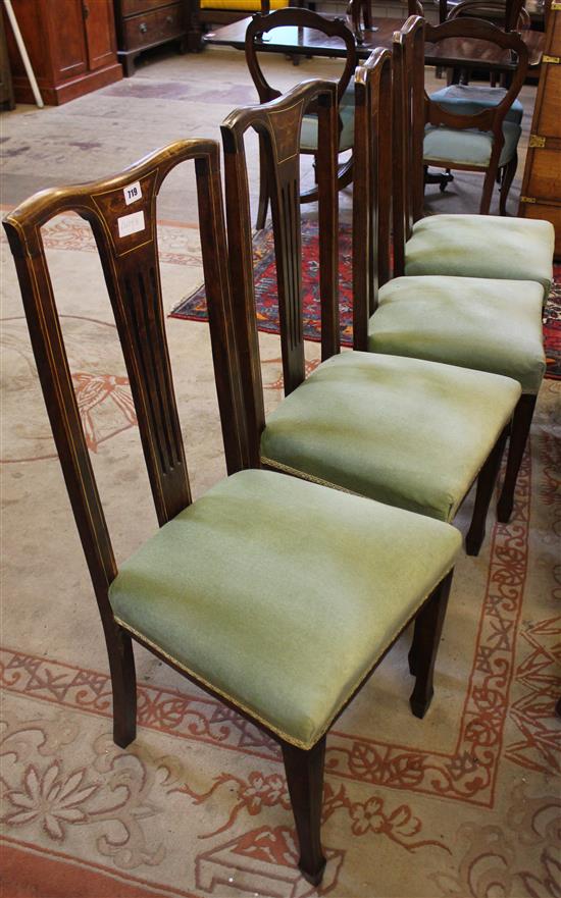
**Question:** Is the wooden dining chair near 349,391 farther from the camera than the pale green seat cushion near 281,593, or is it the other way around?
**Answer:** wooden dining chair

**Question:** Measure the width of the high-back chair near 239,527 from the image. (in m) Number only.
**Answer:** 0.6

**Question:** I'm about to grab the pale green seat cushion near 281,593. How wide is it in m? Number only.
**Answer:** 0.4

